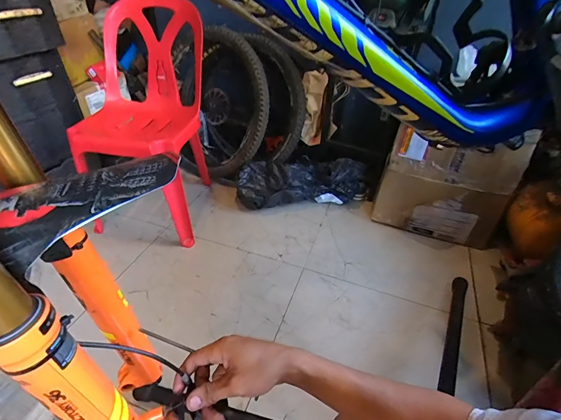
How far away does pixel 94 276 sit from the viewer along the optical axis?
15.86 inches

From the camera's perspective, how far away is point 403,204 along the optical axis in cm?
135.1

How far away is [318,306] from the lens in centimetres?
107.6

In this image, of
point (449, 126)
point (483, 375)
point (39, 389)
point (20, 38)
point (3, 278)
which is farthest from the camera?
point (20, 38)

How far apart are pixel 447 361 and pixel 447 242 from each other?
0.538 m

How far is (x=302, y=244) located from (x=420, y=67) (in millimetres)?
1020

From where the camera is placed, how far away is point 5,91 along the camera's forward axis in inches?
42.93

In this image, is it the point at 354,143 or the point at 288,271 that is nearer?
the point at 288,271

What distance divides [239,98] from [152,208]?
76.1cm

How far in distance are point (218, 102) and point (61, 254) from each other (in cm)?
141.6

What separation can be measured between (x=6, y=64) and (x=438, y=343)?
5.371 feet

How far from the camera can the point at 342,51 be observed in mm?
275

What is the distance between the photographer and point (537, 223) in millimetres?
1045

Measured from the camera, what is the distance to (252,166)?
1451 mm

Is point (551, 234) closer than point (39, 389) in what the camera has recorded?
No

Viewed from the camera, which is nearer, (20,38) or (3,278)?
(3,278)

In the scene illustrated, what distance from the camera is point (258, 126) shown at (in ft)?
4.685

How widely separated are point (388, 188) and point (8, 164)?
1.265 m

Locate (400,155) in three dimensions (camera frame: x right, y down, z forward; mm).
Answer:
(458, -208, 1230)

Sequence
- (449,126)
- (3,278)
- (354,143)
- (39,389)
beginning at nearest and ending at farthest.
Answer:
(3,278)
(39,389)
(449,126)
(354,143)

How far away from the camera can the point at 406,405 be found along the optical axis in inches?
15.11

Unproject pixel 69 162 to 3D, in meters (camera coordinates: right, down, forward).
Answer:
(-0.880, -0.199, 1.342)

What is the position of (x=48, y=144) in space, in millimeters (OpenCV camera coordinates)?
(-932, -263, 1295)
